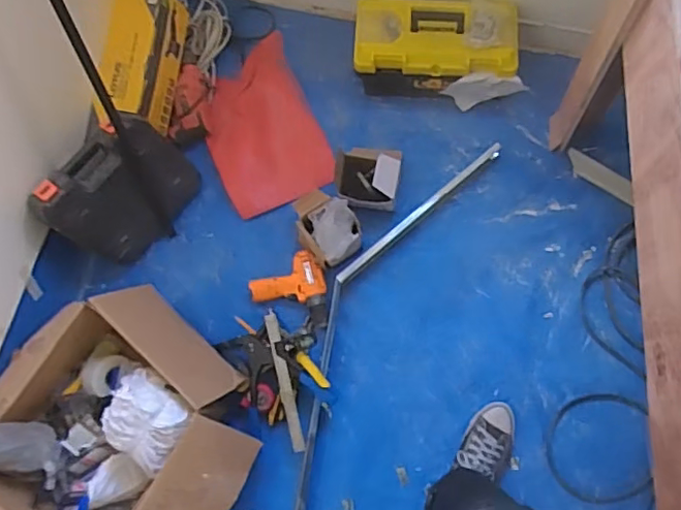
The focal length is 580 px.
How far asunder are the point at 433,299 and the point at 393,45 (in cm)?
61.0

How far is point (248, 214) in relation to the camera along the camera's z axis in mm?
1456

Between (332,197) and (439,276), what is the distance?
0.32 metres

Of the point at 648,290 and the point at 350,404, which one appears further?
the point at 350,404

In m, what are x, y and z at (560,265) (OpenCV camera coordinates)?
(0.540, 0.027, 1.349)

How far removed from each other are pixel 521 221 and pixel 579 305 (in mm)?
249

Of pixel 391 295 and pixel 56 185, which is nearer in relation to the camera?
pixel 56 185

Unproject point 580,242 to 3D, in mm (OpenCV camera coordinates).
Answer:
(594, -31, 1353)

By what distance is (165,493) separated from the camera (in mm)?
1155

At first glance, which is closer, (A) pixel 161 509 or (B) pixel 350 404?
(A) pixel 161 509

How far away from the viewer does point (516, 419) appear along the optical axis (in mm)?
1285

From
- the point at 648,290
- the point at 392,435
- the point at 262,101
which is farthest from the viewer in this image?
the point at 262,101

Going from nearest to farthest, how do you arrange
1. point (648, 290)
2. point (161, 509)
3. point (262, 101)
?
point (648, 290) < point (161, 509) < point (262, 101)

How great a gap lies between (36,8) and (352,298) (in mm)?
847

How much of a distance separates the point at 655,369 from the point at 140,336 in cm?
98.1

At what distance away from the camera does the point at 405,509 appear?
50.93 inches

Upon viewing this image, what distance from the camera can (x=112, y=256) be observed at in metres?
1.41

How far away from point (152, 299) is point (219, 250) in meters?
0.21

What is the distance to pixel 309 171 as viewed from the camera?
1492 millimetres

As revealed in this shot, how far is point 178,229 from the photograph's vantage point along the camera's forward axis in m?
1.46

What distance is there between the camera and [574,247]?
1.35m

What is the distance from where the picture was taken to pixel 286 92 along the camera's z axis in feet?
5.00

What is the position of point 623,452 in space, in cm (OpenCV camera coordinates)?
(63.3, 44.5, 121.8)
